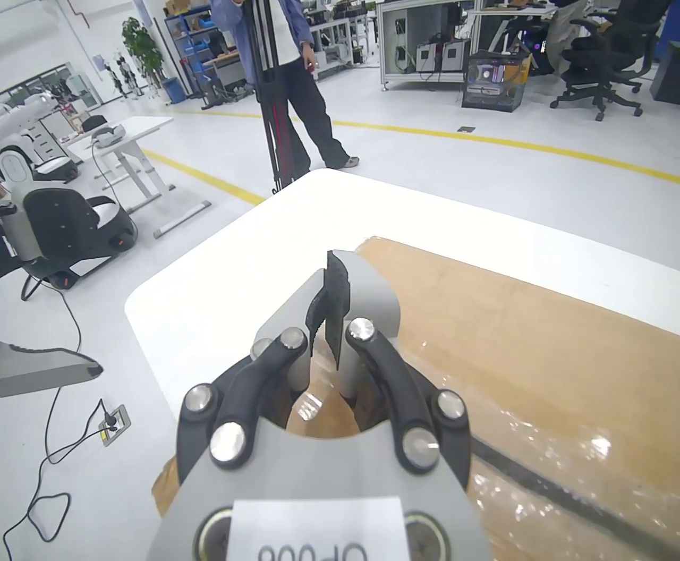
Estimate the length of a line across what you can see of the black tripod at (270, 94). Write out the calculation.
Real size ≈ 14.0 cm
Opposite edges: (257, 97), (284, 93)
Size in pixels = √((284 − 257)² + (97 − 93)²) = 27 px
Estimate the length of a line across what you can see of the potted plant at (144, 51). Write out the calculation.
Real size ≈ 119.5 cm
Opposite edges: (125, 20), (162, 80)
Size in pixels = √((162 − 125)² + (80 − 20)²) = 70 px
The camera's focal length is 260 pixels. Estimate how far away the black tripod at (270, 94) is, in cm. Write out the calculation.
Depth = focal length × real size / size in pixels = 260 × 14.0 / 27 = 134.8 cm
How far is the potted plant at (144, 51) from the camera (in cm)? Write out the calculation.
Depth = focal length × real size / size in pixels = 260 × 119.5 / 70 = 443.9 cm
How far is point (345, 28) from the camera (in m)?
3.85
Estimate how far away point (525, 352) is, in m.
0.14
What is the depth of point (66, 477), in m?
0.84
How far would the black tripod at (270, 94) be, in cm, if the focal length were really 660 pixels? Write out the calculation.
Depth = focal length × real size / size in pixels = 660 × 14.0 / 27 = 342.2 cm
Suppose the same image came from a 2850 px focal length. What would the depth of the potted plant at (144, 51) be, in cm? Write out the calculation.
Depth = focal length × real size / size in pixels = 2850 × 119.5 / 70 = 4865.4 cm
